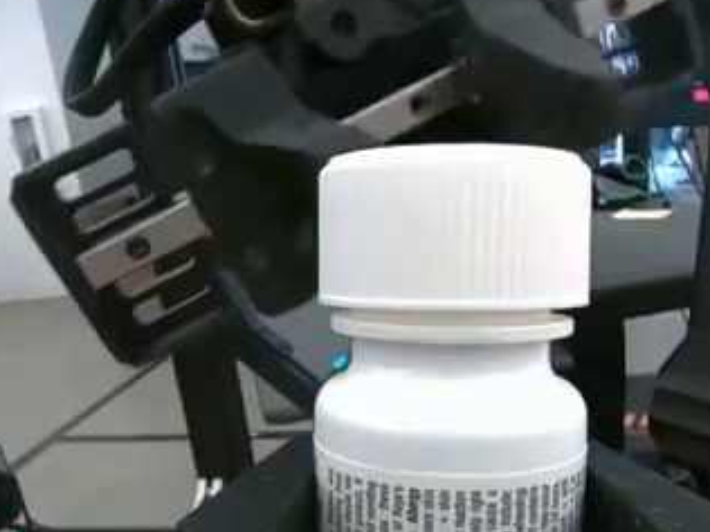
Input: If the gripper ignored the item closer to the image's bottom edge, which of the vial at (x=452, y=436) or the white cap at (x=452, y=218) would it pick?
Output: the white cap
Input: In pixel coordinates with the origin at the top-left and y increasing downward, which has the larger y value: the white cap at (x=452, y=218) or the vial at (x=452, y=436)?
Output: the vial
